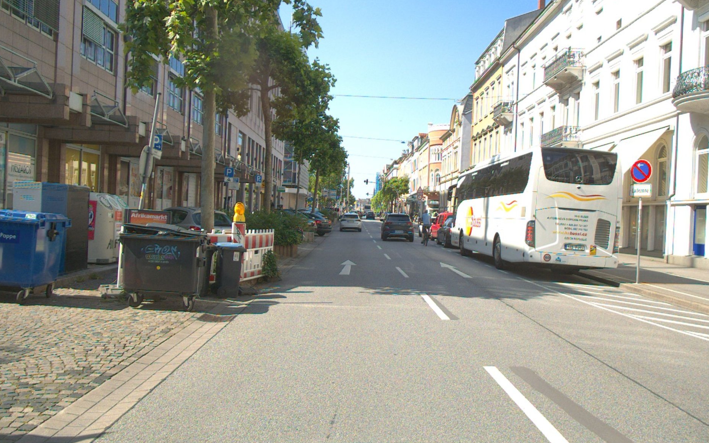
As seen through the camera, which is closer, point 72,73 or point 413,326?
point 413,326

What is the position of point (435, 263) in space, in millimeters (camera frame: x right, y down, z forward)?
(2552, 1260, 19387)

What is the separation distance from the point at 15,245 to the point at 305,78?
1320cm

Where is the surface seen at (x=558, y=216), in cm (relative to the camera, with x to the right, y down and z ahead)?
(538, -12, 1617)

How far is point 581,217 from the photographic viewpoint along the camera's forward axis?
15.8 meters

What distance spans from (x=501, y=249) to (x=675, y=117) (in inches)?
418

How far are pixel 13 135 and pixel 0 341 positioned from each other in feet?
52.1

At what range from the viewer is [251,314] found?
934 cm

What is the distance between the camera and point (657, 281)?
16395 mm

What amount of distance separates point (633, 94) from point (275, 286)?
22091 mm

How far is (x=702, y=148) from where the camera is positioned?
22.6m

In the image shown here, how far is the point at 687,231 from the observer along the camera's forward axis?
74.4ft

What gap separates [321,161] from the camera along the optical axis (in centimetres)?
4363

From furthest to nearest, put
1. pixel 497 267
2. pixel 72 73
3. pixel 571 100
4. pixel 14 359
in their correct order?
pixel 571 100 → pixel 72 73 → pixel 497 267 → pixel 14 359

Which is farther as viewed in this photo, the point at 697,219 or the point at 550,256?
the point at 697,219

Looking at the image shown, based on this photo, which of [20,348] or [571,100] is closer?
[20,348]

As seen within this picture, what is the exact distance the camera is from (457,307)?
1023cm

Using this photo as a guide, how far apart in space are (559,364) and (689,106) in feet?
61.2

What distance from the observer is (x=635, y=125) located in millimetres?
27251

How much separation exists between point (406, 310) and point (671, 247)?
18.3 meters

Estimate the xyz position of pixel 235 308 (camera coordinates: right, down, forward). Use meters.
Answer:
(-1.92, 1.35, 9.96)

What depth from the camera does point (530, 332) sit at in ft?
26.6

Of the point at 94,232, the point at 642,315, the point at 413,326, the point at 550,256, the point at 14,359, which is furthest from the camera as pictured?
the point at 550,256
